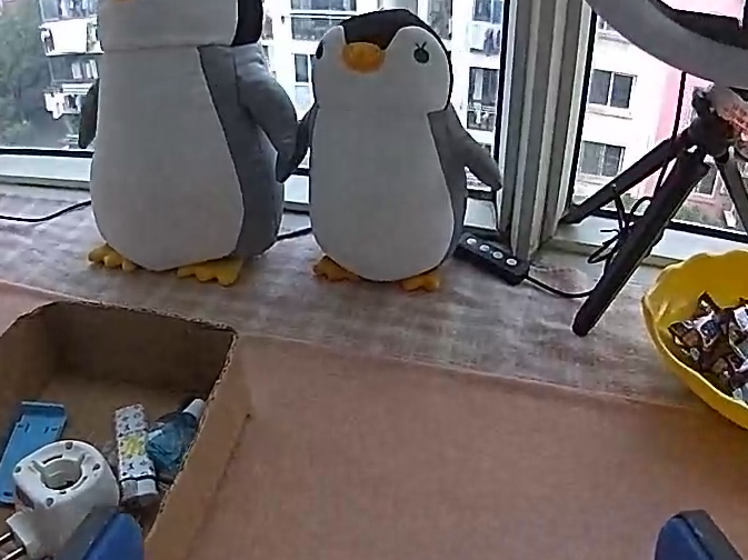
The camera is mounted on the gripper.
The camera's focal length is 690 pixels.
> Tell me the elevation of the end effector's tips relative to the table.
224 millimetres
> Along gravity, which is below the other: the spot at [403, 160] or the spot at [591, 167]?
The spot at [591, 167]
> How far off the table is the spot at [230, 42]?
188 millimetres
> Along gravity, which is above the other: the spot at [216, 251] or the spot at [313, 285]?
The spot at [216, 251]
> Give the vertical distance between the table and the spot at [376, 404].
0 millimetres
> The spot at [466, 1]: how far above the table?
208 millimetres
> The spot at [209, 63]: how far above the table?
178 millimetres
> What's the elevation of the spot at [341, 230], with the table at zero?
47 millimetres
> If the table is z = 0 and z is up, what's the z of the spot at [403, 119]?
143 millimetres
